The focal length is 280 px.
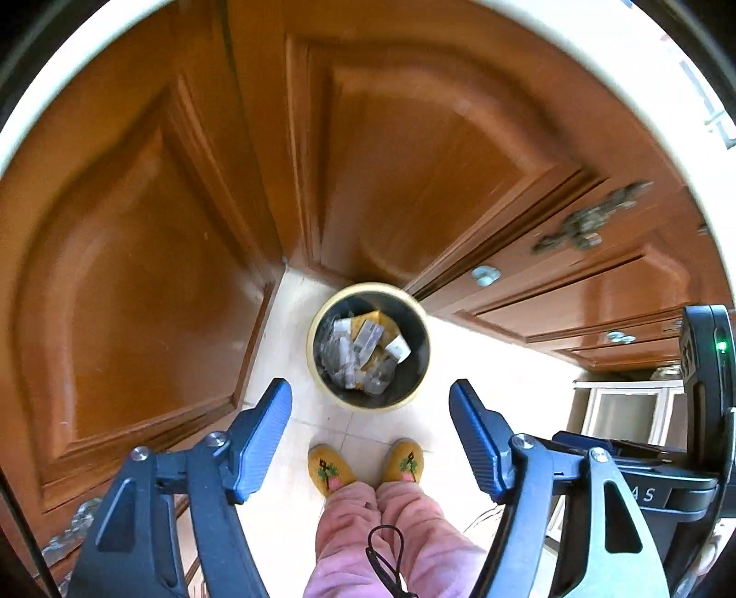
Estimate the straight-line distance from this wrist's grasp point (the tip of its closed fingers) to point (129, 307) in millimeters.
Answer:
183

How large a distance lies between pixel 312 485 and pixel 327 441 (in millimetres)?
140

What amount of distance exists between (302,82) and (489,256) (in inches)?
11.61

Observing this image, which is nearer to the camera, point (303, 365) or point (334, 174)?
point (334, 174)

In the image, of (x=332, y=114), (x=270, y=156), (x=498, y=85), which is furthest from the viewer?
(x=270, y=156)

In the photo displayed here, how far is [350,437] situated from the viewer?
2.301ft

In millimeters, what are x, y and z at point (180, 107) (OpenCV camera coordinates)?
(-129, -141, 125)

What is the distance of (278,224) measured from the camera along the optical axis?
47.2 centimetres

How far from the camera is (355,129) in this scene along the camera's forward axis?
219 millimetres

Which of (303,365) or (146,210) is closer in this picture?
(146,210)

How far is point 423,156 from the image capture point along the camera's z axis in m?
0.23

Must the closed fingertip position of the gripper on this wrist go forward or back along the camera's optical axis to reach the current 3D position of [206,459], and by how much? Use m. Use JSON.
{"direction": "back", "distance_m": 0.064}

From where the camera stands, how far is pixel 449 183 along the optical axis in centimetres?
25.1

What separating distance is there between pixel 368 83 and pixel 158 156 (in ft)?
0.53

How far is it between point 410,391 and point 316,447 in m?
0.34

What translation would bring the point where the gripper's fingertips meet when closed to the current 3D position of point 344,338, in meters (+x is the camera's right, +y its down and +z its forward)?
(-0.047, 0.024, 0.478)

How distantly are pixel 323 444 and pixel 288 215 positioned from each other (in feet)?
1.85

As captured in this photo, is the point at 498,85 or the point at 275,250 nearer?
the point at 498,85

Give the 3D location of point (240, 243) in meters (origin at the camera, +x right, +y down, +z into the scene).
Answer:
(-0.181, -0.098, 0.373)

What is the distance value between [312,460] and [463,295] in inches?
21.40

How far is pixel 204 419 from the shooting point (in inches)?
14.62

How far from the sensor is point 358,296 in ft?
1.88

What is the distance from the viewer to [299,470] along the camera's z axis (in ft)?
2.17

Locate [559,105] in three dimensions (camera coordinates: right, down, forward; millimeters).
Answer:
(127, -136, 116)

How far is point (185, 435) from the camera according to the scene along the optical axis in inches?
11.45

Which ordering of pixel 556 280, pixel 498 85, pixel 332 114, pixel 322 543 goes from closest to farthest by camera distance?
pixel 498 85, pixel 332 114, pixel 556 280, pixel 322 543

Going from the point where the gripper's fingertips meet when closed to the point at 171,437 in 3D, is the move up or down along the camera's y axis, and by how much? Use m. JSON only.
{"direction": "down", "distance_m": 0.116}
